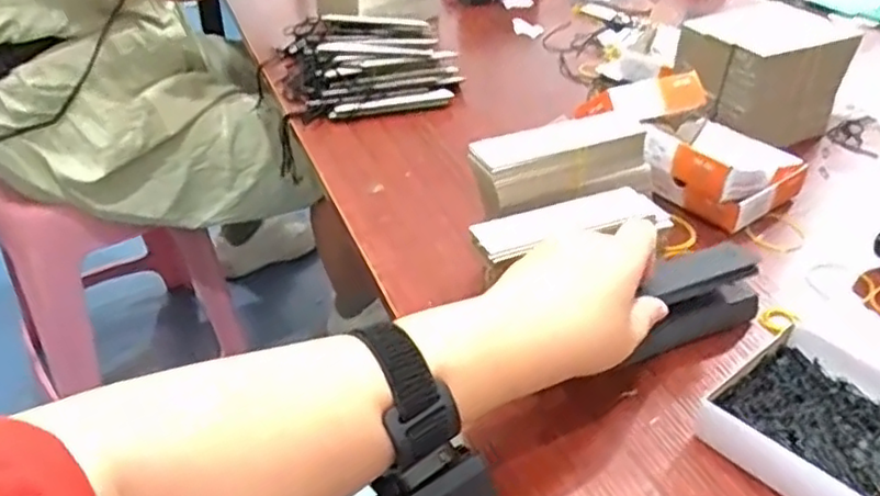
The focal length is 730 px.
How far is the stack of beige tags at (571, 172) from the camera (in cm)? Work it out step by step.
Edges: (473, 175), (645, 145)
Physical size ≈ 12.1 cm
Size in pixels = √((645 − 473)² + (175 − 145)²) = 175 px
Distance from the camera = focal length × physical size ÷ size in pixels = 730 × 12.1 ÷ 175 = 50.5 cm
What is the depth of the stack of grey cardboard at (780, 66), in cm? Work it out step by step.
Edges: (681, 26), (839, 89)
Physical size ≈ 16.4 cm
Size in pixels = √((839 − 681)² + (89 − 26)²) = 170 px
Distance from the camera = focal length × physical size ÷ size in pixels = 730 × 16.4 ÷ 170 = 70.4 cm
